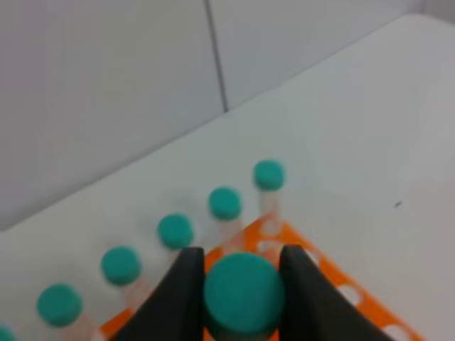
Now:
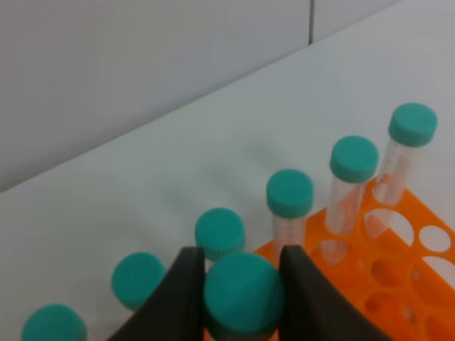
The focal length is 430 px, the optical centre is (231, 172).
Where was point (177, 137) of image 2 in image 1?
[128, 195]
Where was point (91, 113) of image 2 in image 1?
[50, 179]
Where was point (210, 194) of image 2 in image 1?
[155, 243]
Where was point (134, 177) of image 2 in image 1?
[88, 233]
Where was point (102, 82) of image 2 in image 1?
[59, 152]
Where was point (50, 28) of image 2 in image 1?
[13, 112]
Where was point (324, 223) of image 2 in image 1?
hidden
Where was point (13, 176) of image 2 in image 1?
out of view
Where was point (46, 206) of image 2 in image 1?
[9, 263]
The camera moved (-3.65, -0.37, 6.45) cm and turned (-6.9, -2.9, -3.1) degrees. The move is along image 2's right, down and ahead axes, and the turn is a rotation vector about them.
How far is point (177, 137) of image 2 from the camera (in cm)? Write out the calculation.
In image 1: (128, 195)
Lens distortion: small
Corrected for the turn = (128, 195) rotated by (6.9, 2.9, 3.1) degrees = (151, 138)
Parallax in x = 151 - 177 = -26 px
Pixels from centre = 151 - 231 = -80 px
Depth = (focal length * move right - pixels from centre * move ahead) / parallax = (430 * (-3.65) - (-80) * 6.45) / (-26) = (-1569.5 - (-516)) / (-26) = -1053.5 / (-26) = 40.5 cm
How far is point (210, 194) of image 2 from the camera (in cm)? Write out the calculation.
In image 1: (155, 243)
Lens distortion: small
Corrected for the turn = (155, 243) rotated by (6.9, 2.9, 3.1) degrees = (176, 187)
Parallax in x = 176 - 210 = -34 px
Pixels from centre = 176 - 231 = -55 px
Depth = (focal length * move right - pixels from centre * move ahead) / parallax = (430 * (-3.65) - (-55) * 6.45) / (-34) = (-1569.5 - (-354.75)) / (-34) = -1214.75 / (-34) = 35.7 cm
